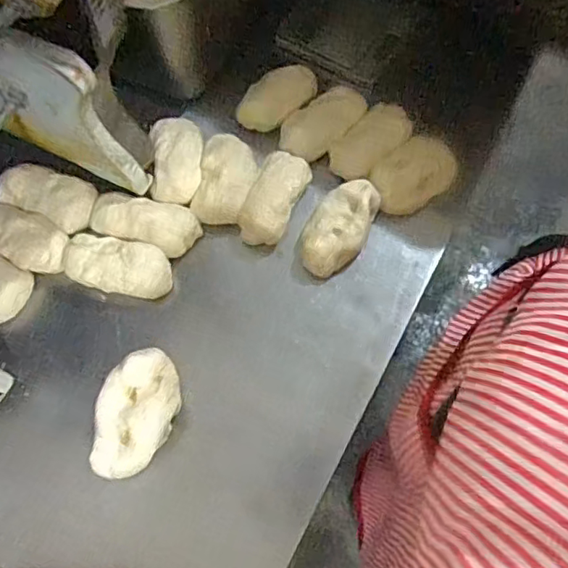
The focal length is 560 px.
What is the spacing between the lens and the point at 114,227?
52.9cm

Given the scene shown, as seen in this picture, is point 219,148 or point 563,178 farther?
point 563,178

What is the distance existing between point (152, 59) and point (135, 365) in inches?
12.13

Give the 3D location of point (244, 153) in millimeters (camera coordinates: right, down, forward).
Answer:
(-39, -128, 550)

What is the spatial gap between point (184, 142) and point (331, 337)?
231 mm

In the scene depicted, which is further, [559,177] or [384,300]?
[559,177]

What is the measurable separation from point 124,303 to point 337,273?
0.203 meters

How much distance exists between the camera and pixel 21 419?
505mm

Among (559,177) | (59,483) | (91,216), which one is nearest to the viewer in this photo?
(59,483)

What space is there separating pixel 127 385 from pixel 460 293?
106.1 cm

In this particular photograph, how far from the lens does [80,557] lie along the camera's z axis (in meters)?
0.457

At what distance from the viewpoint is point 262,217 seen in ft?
1.687

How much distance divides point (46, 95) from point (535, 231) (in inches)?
50.82

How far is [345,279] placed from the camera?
527mm

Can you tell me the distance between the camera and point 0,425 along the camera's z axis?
497mm

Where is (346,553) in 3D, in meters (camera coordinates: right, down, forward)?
(0.125, 0.539, 1.120)

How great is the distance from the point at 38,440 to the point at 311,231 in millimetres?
307

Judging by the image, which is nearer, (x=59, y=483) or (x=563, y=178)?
(x=59, y=483)

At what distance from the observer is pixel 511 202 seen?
1.410 m

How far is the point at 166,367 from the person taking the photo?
477 mm

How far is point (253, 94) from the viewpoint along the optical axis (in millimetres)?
566

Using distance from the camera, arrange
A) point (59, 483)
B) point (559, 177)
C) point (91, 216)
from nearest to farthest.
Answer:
1. point (59, 483)
2. point (91, 216)
3. point (559, 177)

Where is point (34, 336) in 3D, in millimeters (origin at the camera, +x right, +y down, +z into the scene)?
(-234, 49, 526)
